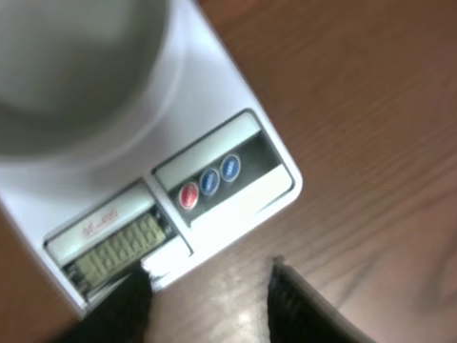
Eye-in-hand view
<question>If I'm looking through this camera, how far away is the scale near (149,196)?
A) 62 mm B) 175 mm C) 37 mm D) 104 mm</question>
<answer>B</answer>
<question>Sideways adjustment for the scale?
A) right by 34 mm B) left by 34 mm</question>
<answer>B</answer>
